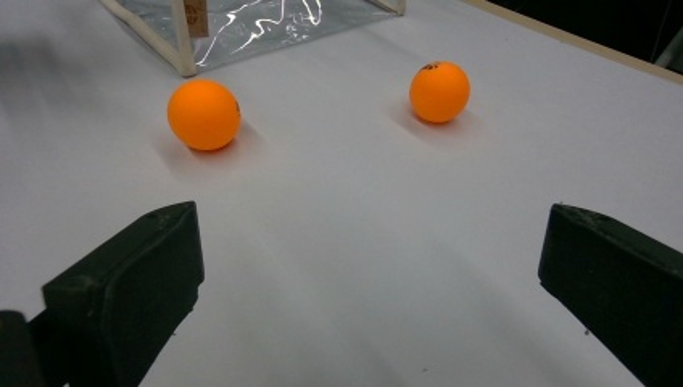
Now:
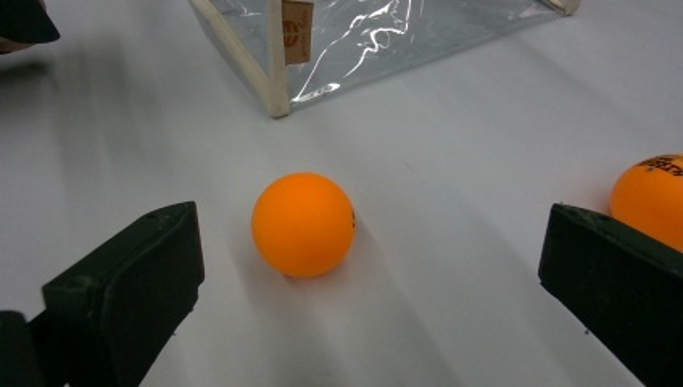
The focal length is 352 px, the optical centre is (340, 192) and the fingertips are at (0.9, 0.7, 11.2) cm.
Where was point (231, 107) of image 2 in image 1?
[148, 72]
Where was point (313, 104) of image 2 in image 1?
[214, 68]
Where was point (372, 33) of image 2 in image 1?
[256, 21]
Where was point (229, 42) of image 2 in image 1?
[145, 34]
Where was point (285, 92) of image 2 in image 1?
[191, 57]
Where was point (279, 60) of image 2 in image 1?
[184, 33]
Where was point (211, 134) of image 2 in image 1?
[134, 89]
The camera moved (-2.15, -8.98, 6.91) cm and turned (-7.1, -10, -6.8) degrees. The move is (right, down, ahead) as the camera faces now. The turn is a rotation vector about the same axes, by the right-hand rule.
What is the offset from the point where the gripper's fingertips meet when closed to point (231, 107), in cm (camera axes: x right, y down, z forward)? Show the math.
Match in image 1: (148, 72)
Lens distortion: small
Corrected for the turn = (148, 72) rotated by (7.1, 10, 6.8) degrees = (231, 14)
Parallax in y = 14 − 107 = -93 px
Pixels from centre = 14 − 192 = -178 px
Depth = (focal length × move down − pixels from centre × move ahead) ÷ parallax = (352 × (-8.98) − (-178) × 6.91) ÷ (-93) = (-3160.96 − (-1229.98)) ÷ (-93) = -1930.98 ÷ (-93) = 20.8 cm
Right of the camera = (x − centre x) × depth ÷ focal length = (231 − 340) × 20.8 ÷ 352 = -6.4 cm
Down from the camera = (y − centre y) × depth ÷ focal length = (107 − 192) × 20.8 ÷ 352 = -5.0 cm
From the fingertips = (right, down, depth) − fingertips = (-6.4, -5.0, 20.8) − (0.9, 0.7, 11.2) = (-7.3, -5.7, 9.6) cm
Between the fingers? no
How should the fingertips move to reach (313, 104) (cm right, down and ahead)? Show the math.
Match in image 1: (214, 68)
Lens distortion: small
Corrected for the turn = (214, 68) rotated by (7.1, 10, 6.8) degrees = (293, 12)
Parallax in y = 12 − 104 = -92 px
Pixels from centre = 12 − 192 = -180 px
Depth = (focal length × move down − pixels from centre × move ahead) ÷ parallax = (352 × (-8.98) − (-180) × 6.91) ÷ (-92) = (-3160.96 − (-1243.8)) ÷ (-92) = -1917.16 ÷ (-92) = 20.8 cm
Right of the camera = (x − centre x) × depth ÷ focal length = (313 − 340) × 20.8 ÷ 352 = -1.6 cm
Down from the camera = (y − centre y) × depth ÷ focal length = (104 − 192) × 20.8 ÷ 352 = -5.2 cm
From the fingertips = (right, down, depth) − fingertips = (-1.6, -5.2, 20.8) − (0.9, 0.7, 11.2) = (-2.5, -5.9, 9.6) cm
Between the fingers? no
